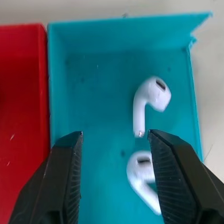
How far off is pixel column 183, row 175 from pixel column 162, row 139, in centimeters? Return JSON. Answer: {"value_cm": 2.0}
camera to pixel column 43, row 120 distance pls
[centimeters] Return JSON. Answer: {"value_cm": 11.8}
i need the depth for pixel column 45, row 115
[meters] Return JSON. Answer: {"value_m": 0.119}
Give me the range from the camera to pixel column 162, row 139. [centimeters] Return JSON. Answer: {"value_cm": 8.4}
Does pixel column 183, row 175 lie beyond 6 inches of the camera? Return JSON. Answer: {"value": false}
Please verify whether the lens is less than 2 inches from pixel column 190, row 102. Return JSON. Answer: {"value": false}
